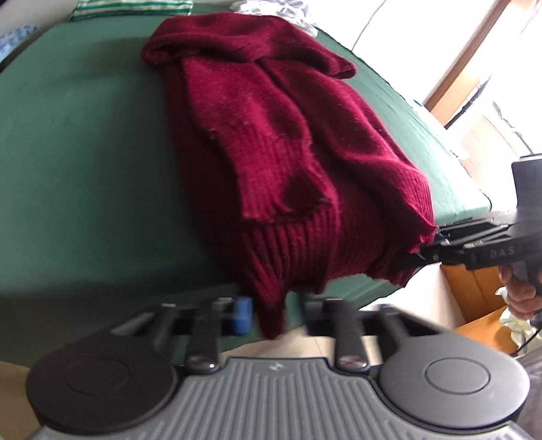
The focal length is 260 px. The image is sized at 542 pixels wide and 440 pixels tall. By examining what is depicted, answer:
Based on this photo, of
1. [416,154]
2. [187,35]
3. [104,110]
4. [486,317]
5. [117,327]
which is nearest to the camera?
[117,327]

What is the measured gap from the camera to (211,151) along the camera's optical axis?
0.15 meters

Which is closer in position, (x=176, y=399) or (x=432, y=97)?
(x=176, y=399)

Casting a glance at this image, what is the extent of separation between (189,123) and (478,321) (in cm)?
142.4

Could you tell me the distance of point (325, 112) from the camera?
21.3cm

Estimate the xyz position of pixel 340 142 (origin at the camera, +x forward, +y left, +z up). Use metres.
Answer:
(0.193, -0.055, 0.062)

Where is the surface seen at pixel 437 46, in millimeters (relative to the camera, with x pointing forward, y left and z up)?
(845, -812, 867)

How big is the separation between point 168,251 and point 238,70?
19.1cm

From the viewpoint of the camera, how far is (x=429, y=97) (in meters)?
1.17

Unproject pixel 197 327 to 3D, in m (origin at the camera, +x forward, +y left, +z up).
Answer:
(0.076, 0.024, -0.035)

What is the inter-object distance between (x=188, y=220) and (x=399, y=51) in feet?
3.97

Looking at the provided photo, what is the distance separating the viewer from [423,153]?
12.72 inches

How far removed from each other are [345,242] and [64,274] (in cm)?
15.9

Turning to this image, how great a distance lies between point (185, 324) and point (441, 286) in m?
1.60

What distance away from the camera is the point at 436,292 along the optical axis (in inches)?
47.13

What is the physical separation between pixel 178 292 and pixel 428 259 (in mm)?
169

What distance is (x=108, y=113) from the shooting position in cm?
16.4

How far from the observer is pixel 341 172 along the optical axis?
0.576 feet

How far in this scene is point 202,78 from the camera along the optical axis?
191mm

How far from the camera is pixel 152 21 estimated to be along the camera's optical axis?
12.84 inches

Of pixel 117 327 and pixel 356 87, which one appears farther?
pixel 356 87

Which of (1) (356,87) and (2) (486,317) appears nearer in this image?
(1) (356,87)

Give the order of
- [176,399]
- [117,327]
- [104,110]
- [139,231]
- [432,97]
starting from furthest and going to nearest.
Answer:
[432,97]
[104,110]
[139,231]
[117,327]
[176,399]
